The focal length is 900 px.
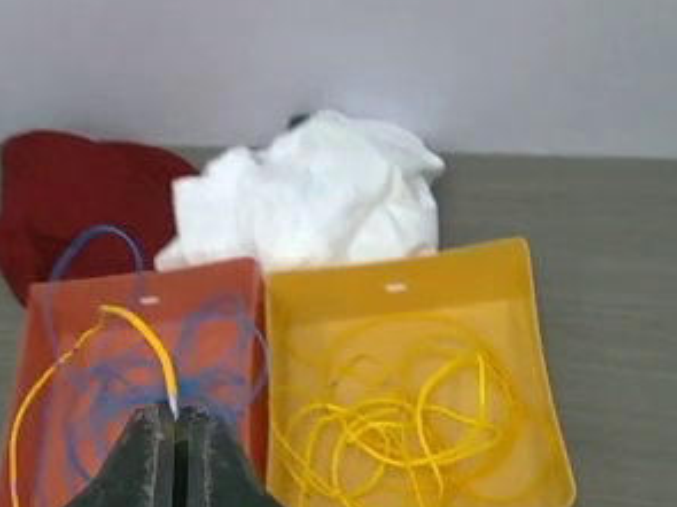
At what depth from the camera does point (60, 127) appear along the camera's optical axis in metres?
0.88

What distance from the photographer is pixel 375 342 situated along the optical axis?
0.68 metres

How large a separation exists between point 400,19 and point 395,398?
11.07 inches

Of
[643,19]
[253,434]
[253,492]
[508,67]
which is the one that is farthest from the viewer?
[508,67]

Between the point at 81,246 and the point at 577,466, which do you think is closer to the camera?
the point at 577,466

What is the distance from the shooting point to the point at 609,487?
586 mm

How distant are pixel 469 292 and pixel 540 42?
0.615 ft

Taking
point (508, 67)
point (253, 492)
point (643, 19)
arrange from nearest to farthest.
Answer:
point (253, 492), point (643, 19), point (508, 67)

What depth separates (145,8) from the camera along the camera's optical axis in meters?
0.73

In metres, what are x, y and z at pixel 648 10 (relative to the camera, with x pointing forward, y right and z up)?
(0.653, 0.204, 0.161)

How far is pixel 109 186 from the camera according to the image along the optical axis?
780 mm

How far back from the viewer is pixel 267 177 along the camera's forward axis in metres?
0.72

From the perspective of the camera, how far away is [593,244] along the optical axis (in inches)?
27.92

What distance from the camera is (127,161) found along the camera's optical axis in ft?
2.63

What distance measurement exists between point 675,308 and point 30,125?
608mm

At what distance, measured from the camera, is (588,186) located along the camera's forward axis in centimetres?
74.5

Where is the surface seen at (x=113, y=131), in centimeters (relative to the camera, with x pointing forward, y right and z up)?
(86.3, -21.9, 11.8)

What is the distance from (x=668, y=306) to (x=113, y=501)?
24.45 inches

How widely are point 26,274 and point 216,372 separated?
8.16 inches

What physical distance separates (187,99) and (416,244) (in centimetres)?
26.3

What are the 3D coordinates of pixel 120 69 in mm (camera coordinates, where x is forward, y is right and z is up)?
(798, -195, 164)

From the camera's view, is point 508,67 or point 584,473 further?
point 508,67

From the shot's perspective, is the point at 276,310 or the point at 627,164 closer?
the point at 276,310
